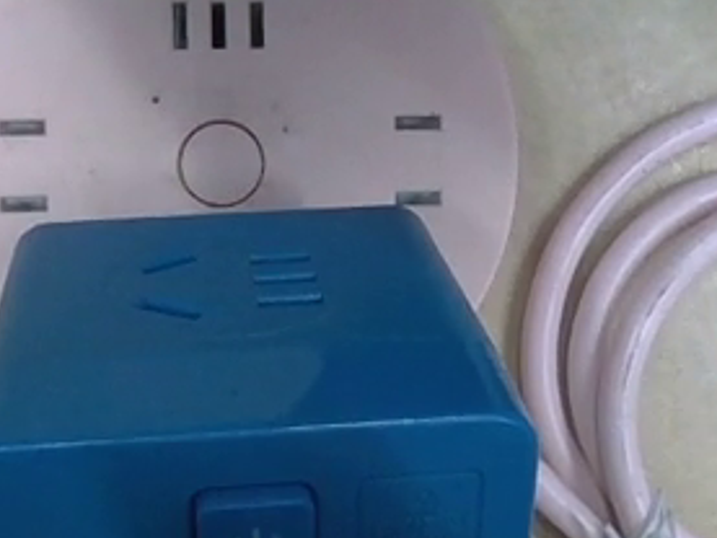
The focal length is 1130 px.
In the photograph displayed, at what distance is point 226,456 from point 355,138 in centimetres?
9.2

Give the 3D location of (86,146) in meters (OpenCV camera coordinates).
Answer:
(-0.045, -0.020, 0.185)

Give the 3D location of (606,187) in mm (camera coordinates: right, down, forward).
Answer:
(48, -16, 224)

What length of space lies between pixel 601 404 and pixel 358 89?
7.9 cm

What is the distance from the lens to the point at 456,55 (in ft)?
0.633

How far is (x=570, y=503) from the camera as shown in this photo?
0.220 m

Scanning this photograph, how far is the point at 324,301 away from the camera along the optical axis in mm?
135

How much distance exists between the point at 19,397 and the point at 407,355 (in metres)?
0.042

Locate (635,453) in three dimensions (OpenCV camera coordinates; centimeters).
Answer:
(5.3, 3.6, 21.9)

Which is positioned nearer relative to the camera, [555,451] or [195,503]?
[195,503]

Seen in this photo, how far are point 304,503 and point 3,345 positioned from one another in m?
0.040

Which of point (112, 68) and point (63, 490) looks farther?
point (112, 68)

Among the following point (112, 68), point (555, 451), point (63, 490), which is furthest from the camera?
point (555, 451)

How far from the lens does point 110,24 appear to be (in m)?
0.185

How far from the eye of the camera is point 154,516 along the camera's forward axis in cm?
11.0

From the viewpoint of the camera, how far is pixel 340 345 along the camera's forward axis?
0.125 metres

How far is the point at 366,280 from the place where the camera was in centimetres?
14.1

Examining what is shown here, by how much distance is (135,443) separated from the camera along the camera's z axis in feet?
0.352

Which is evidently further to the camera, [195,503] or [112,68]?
[112,68]

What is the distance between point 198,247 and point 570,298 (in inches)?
3.93

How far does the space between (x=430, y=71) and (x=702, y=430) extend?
0.093 m

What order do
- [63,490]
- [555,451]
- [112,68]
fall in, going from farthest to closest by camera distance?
[555,451] > [112,68] > [63,490]

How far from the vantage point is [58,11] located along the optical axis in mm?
185
